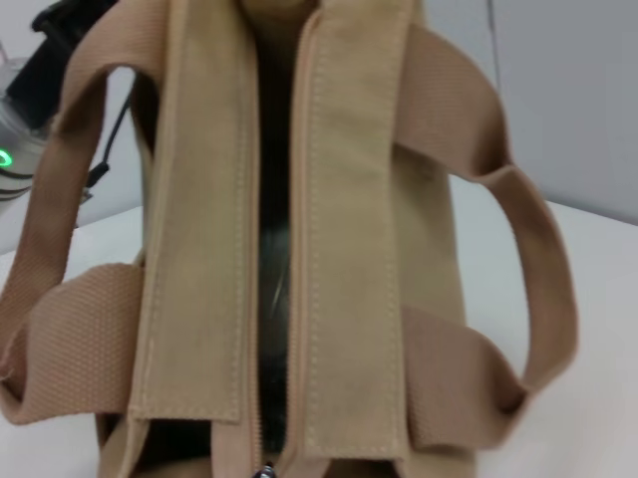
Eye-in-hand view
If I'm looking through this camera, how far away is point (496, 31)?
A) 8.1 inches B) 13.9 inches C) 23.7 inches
C
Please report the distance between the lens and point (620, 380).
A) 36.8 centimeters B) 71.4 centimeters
A
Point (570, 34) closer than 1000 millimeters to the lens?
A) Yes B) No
A
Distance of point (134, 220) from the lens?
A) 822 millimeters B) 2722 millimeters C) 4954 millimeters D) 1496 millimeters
A
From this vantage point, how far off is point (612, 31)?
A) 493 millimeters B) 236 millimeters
A
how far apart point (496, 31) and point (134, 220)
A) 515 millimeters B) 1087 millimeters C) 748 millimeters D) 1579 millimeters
A
